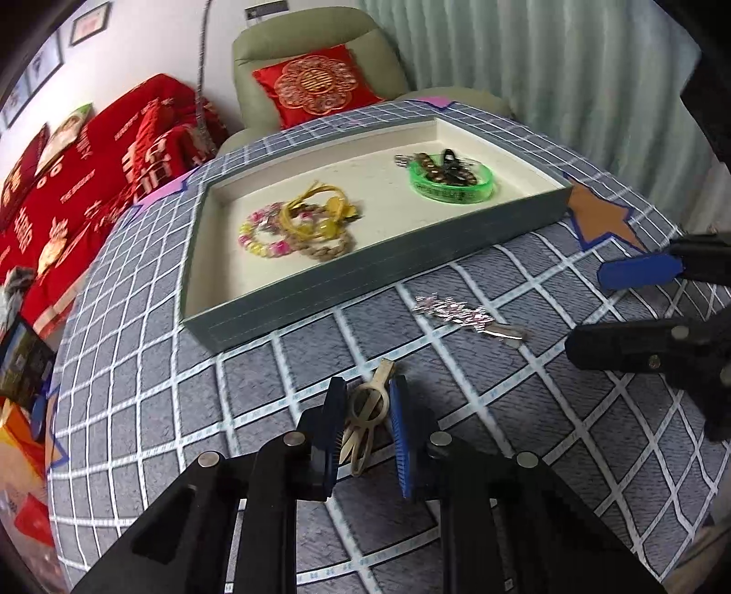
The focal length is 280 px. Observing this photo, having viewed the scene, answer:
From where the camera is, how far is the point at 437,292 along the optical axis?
162mm

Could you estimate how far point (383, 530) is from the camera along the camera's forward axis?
0.092 m

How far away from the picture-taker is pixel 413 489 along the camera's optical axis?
6.7 centimetres

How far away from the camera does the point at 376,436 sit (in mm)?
119

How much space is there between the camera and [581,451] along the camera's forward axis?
0.310 feet

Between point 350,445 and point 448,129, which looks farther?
point 448,129

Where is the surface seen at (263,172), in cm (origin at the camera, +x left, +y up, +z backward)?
(11.7, 15.6, -27.1)

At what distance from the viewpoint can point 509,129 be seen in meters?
0.347

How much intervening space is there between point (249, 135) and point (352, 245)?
0.813 meters

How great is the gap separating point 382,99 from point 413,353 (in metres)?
1.153

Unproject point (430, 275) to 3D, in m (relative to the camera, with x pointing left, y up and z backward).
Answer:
(-0.038, 0.023, -0.169)

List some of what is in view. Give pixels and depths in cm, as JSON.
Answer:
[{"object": "gold hair clip", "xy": [367, 414], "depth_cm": 12.2}, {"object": "red cushion", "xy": [315, 87], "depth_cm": 80.0}]

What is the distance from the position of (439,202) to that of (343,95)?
38.21 inches

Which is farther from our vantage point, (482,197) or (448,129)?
(448,129)

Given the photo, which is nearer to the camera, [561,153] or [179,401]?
[179,401]

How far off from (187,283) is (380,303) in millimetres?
124

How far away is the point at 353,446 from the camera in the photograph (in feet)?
0.378

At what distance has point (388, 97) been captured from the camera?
971 millimetres
